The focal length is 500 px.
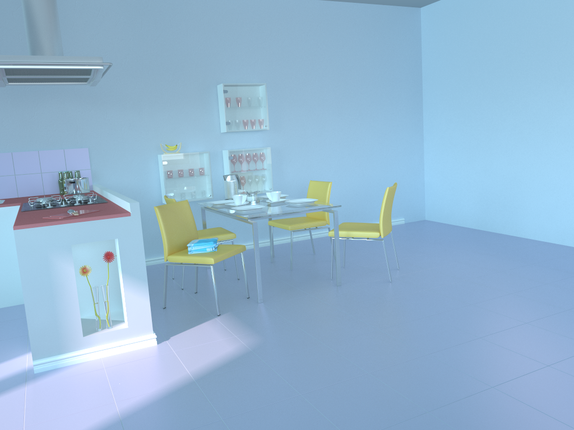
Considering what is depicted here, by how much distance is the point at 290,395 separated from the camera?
212 cm

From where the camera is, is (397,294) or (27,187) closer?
(397,294)

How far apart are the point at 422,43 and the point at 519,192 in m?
2.16

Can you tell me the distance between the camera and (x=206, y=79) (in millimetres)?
4733

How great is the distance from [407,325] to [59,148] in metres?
3.21

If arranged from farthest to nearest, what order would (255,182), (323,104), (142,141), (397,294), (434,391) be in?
(323,104), (255,182), (142,141), (397,294), (434,391)

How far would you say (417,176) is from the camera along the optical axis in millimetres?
6016

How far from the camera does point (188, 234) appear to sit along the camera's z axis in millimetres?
3505

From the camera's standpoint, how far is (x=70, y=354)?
8.41 ft

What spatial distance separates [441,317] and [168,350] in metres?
1.56

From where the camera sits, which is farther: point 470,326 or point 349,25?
point 349,25

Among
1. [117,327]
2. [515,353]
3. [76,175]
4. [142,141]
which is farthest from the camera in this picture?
[142,141]

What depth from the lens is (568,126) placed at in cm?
425

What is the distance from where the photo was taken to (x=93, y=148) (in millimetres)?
4350

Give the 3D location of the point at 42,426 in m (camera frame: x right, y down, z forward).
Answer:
(-0.98, 0.85, 2.00)

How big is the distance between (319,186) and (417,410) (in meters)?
2.69

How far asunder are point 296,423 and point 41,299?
144cm

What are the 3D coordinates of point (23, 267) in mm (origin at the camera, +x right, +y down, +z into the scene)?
(-1291, 259, 2433)

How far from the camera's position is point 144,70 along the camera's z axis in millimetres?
4474

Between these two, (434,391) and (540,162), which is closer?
(434,391)

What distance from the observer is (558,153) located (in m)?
4.37

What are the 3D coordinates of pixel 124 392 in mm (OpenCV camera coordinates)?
(-730, 800, 2235)

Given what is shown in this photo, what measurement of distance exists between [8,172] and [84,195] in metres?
0.72
